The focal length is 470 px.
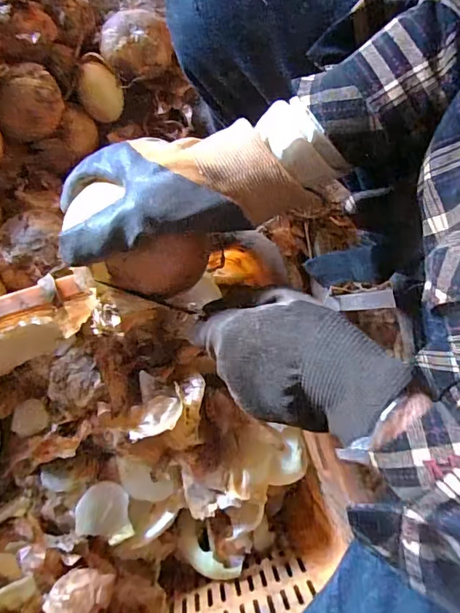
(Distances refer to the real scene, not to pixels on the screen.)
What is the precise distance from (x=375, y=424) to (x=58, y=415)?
0.336 m

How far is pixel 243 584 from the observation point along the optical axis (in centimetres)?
51.7

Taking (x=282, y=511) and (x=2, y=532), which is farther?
(x=282, y=511)

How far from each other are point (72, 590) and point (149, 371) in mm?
197

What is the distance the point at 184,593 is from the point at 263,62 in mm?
511

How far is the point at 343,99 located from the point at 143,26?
45.6 cm

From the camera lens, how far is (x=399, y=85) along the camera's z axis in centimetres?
25.4

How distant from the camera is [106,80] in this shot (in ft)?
1.939

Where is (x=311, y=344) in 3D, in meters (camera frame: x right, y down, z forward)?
(0.045, 0.019, 0.274)

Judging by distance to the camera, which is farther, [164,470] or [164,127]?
[164,127]

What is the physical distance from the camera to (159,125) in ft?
2.090

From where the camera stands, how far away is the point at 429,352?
0.312 metres

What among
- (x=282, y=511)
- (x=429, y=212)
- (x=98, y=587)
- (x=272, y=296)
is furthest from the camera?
(x=282, y=511)

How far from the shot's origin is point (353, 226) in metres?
0.396

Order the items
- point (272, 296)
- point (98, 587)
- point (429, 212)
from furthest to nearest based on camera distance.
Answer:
1. point (98, 587)
2. point (272, 296)
3. point (429, 212)

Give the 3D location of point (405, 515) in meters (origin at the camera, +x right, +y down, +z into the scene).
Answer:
(0.088, 0.104, 0.271)

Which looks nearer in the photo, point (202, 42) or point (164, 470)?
point (202, 42)

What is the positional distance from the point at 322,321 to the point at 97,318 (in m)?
0.143

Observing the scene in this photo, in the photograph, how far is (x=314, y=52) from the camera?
28.7cm

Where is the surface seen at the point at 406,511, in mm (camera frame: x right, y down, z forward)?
(89, 102, 270)

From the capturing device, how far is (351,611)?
0.340 meters

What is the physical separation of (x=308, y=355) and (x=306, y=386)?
0.059 feet

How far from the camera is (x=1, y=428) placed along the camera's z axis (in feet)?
1.562
